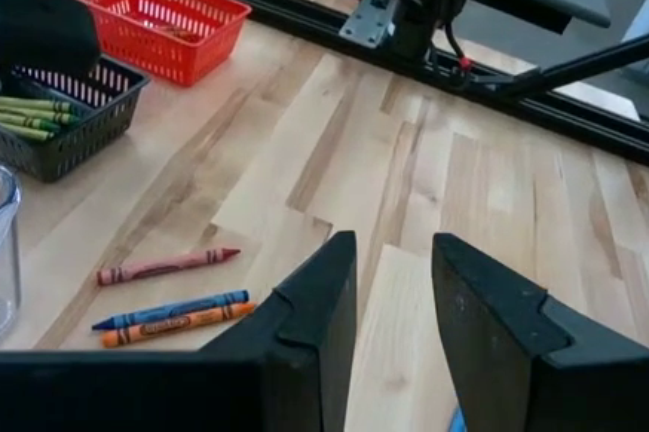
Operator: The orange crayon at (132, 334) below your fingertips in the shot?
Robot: yes
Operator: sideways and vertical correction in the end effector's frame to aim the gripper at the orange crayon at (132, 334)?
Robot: 0.140 m left, 0.132 m down
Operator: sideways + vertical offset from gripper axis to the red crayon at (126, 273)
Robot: 0.157 m left, 0.114 m down
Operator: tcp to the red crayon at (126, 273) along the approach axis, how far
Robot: 0.170 m
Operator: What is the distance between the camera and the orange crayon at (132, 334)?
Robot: 0.281 m
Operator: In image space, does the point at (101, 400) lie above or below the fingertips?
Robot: below
